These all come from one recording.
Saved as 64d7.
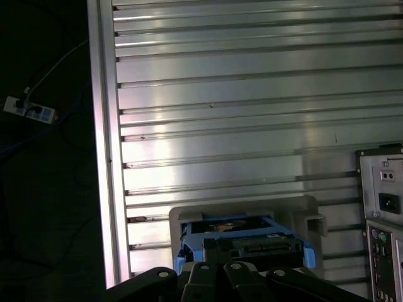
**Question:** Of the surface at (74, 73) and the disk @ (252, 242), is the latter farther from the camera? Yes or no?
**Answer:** No

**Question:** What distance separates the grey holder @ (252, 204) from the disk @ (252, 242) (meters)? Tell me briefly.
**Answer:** 0.142m or so.

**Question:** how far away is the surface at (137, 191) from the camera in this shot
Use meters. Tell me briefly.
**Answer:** Looks like 0.368m.

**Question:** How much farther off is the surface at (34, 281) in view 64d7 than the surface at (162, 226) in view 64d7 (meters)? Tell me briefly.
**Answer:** Close to 0.794m.

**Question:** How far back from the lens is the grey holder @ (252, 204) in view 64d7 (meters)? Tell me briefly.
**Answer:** 0.365m.

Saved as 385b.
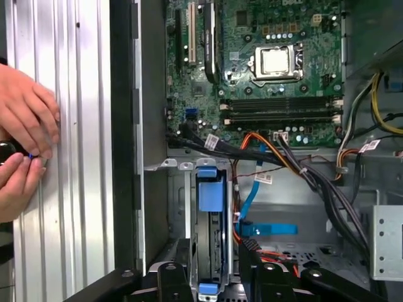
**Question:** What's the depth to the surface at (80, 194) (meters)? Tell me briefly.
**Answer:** Roughly 0.420m.

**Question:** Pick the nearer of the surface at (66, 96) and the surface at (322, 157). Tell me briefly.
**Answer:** Closer: the surface at (322, 157)

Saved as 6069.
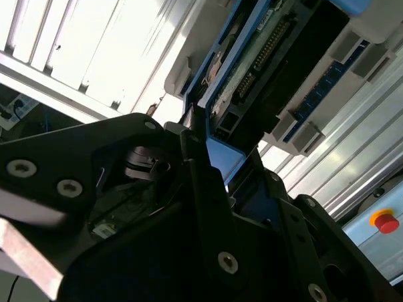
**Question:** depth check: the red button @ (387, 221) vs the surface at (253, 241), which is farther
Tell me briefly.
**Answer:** Looks like the red button @ (387, 221).

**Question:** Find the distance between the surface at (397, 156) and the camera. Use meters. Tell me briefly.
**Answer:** That's 0.388m.

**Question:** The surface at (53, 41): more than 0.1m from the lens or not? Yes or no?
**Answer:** Yes

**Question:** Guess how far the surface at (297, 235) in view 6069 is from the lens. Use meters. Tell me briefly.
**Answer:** It's 0.089m away.

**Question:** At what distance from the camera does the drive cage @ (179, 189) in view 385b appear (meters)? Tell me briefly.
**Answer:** Roughly 0.387m from the viewpoint.

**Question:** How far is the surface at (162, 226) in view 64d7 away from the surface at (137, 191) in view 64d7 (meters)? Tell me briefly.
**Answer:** Looks like 0.062m.

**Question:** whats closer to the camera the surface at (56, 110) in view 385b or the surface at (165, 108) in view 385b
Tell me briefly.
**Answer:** The surface at (165, 108) in view 385b sits closer.

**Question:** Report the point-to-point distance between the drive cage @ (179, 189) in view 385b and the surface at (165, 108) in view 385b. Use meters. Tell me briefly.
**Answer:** roughly 0.123m

